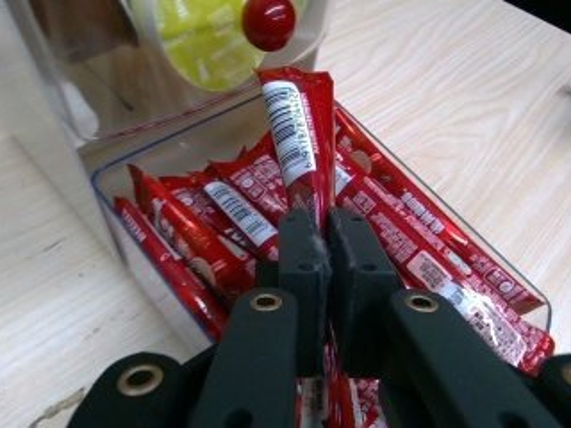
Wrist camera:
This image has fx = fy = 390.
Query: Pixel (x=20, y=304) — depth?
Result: 19.5cm.
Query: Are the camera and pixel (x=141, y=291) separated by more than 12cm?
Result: Yes.
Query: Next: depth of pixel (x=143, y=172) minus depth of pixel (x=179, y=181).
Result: -2.4cm.
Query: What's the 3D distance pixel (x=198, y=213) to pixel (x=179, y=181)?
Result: 2.1cm.
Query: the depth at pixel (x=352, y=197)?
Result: 17.7cm.
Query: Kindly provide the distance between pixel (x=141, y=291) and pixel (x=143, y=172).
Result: 8.4cm.
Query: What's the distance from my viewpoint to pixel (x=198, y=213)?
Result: 16.5cm.
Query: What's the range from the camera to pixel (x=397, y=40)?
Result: 39.9cm.
